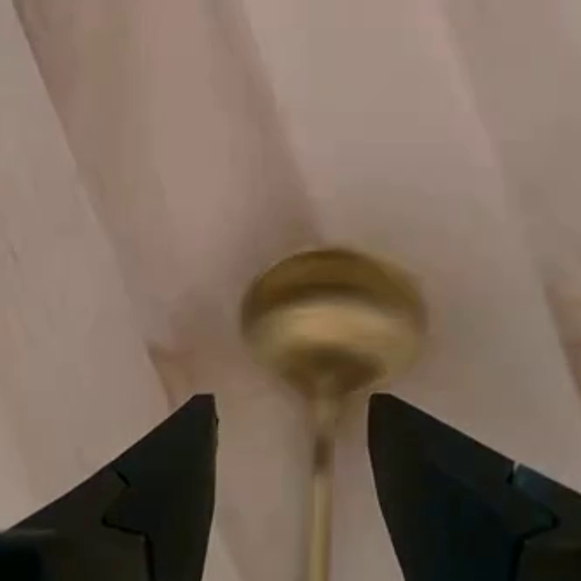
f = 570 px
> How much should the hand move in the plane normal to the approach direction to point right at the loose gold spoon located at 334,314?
0.3 in right, 0.5 in up
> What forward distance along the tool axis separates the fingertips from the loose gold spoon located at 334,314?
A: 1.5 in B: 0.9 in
B
